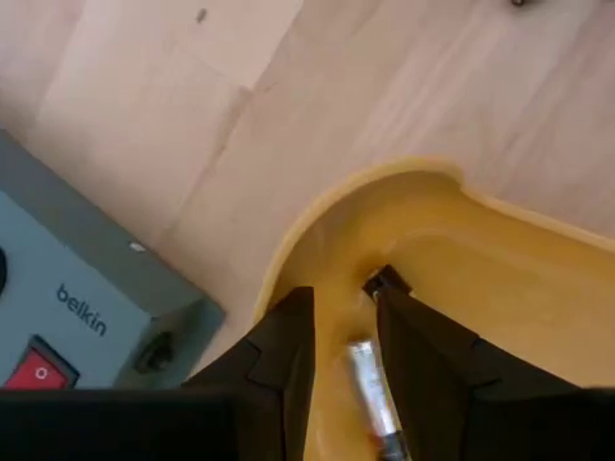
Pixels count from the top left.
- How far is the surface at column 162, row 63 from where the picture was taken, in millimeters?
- 181 mm
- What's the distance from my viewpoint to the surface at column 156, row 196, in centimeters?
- 18.7 cm
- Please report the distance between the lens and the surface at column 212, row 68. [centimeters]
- 17.6 cm
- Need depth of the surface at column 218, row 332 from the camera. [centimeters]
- 18.6 cm
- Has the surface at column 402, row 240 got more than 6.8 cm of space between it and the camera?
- yes
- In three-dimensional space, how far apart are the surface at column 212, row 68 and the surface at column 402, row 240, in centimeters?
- 10.7 cm
